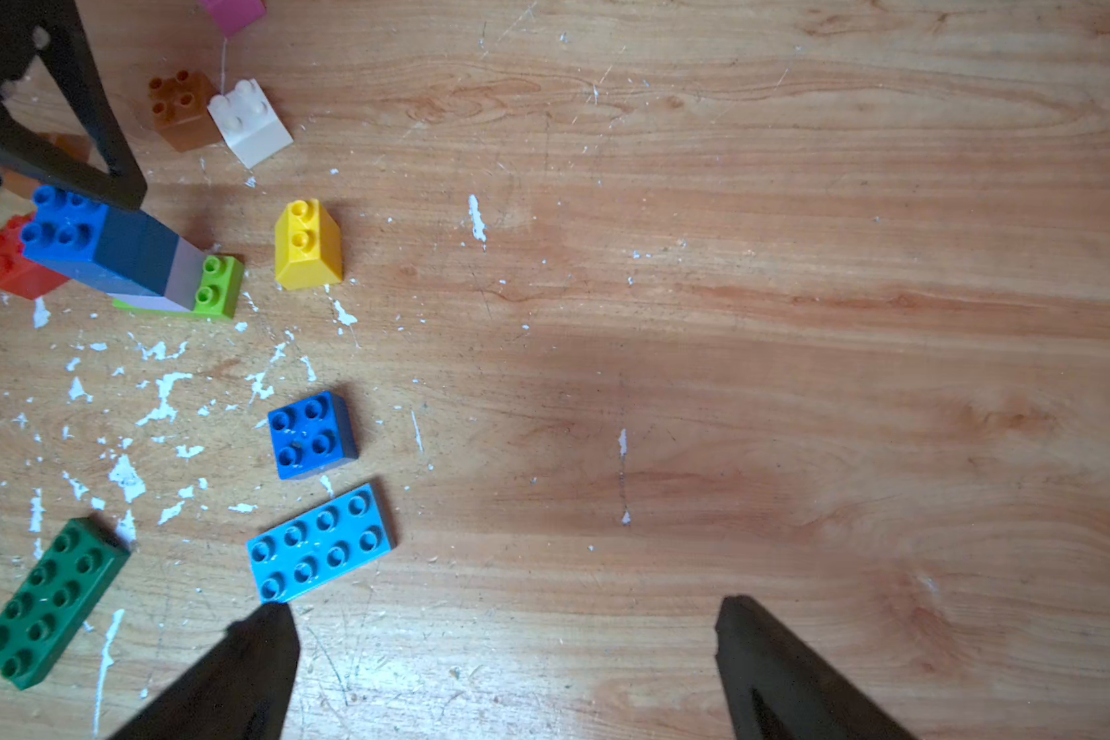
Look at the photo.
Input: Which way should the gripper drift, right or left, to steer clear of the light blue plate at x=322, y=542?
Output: right
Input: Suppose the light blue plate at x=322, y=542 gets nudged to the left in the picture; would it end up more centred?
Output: no
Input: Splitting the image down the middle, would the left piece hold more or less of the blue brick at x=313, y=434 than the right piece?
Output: more
